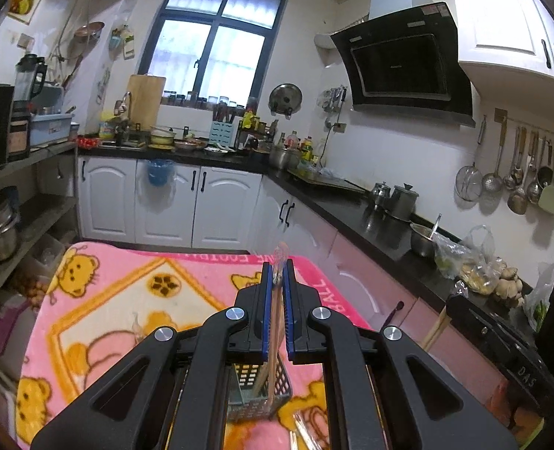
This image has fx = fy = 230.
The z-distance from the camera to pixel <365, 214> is 91.4 centimetres.
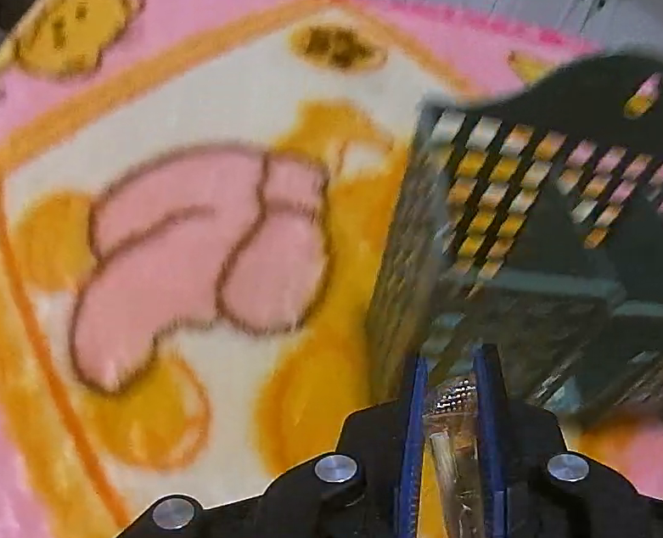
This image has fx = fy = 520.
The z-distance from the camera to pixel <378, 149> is 34.9 centimetres.
